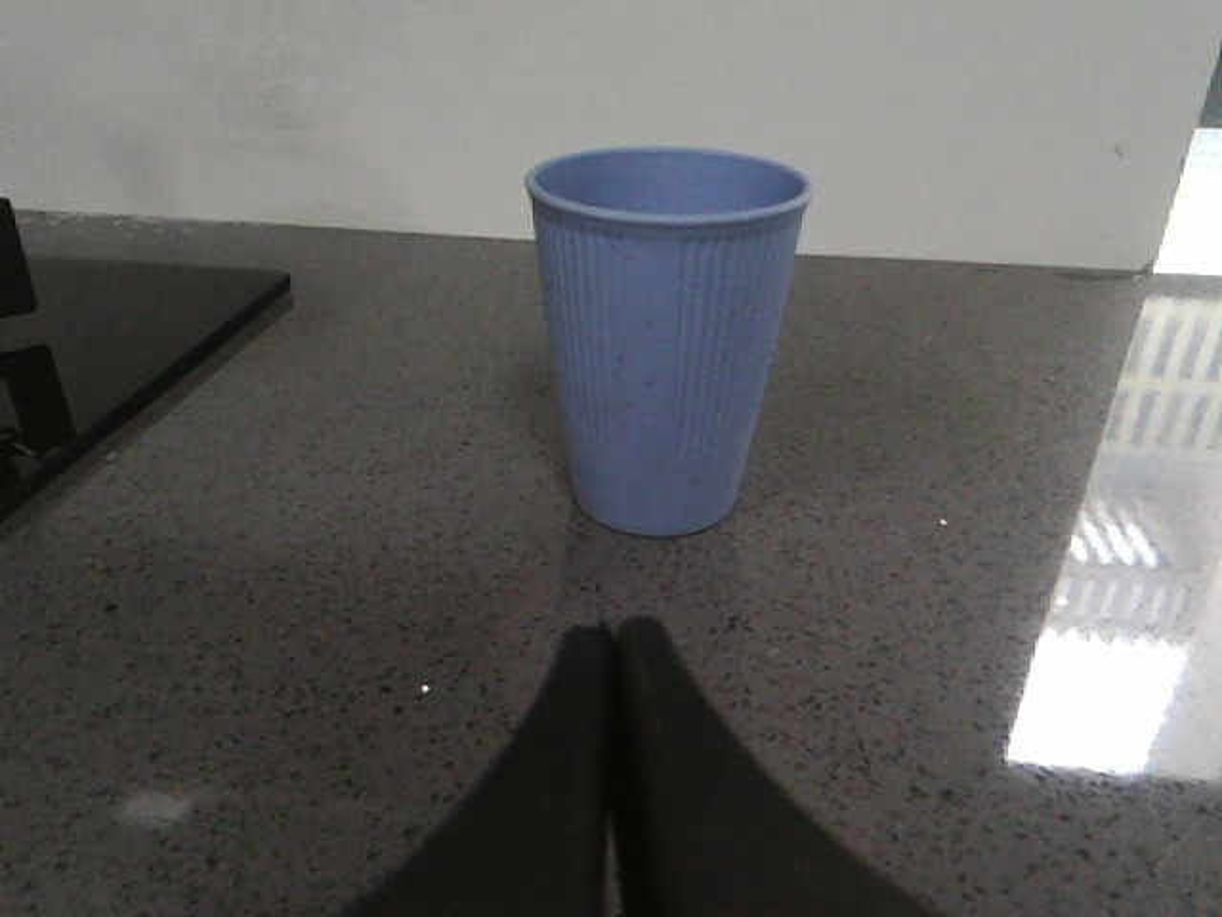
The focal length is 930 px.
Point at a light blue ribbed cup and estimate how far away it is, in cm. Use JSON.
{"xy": [669, 247], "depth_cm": 23.5}
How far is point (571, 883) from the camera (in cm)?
6.4
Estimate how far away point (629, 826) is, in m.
0.092
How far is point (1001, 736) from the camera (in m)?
0.228
